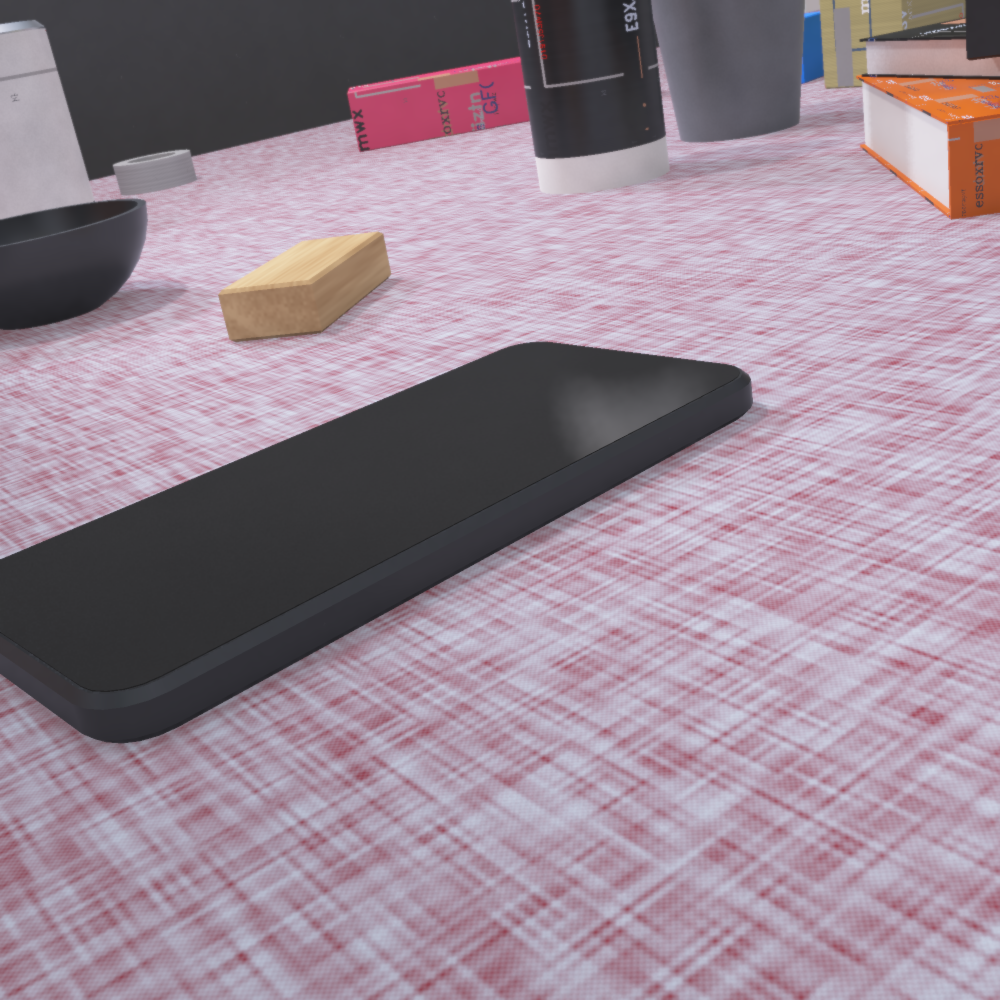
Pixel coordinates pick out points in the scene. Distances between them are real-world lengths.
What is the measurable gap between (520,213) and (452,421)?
0.902ft

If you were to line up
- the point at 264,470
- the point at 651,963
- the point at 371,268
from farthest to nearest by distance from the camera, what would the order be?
the point at 371,268, the point at 264,470, the point at 651,963

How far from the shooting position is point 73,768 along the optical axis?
0.167 metres

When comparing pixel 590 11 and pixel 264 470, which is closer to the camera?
pixel 264 470

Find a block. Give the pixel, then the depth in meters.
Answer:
(305, 287), 0.365 meters

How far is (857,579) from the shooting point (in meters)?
0.179

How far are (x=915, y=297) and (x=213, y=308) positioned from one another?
239 millimetres

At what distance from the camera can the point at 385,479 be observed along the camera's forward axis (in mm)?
225

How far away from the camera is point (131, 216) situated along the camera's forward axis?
44.7 cm

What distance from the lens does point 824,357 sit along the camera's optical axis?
0.273m

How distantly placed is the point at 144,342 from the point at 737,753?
30.3 centimetres

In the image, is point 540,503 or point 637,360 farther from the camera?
point 637,360

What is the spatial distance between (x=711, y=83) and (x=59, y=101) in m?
0.362

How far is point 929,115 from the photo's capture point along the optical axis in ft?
1.259

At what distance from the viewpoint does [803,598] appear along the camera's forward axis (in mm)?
177

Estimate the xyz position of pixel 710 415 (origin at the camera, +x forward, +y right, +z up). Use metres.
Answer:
(0.238, 0.040, 0.016)

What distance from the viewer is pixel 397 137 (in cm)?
81.4

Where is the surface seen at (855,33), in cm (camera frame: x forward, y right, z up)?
(68.6, 19.7, 25.8)
